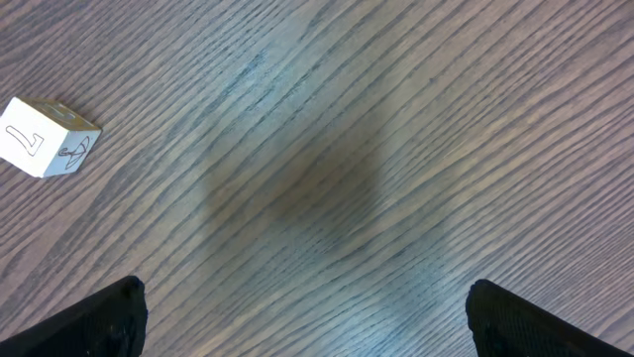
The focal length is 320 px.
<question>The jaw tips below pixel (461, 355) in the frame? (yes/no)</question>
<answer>No.</answer>
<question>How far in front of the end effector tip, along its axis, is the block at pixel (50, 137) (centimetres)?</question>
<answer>Roughly 8.2 centimetres ahead of the tips.</answer>
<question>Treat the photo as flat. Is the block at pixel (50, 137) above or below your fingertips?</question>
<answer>The block at pixel (50, 137) appears above the fingertips in the photo.</answer>
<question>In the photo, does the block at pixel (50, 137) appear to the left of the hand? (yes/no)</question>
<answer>Yes.</answer>
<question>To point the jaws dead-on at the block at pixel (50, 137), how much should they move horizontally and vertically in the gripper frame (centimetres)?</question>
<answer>The gripper should go 13.4 centimetres left and 2.3 centimetres up.</answer>
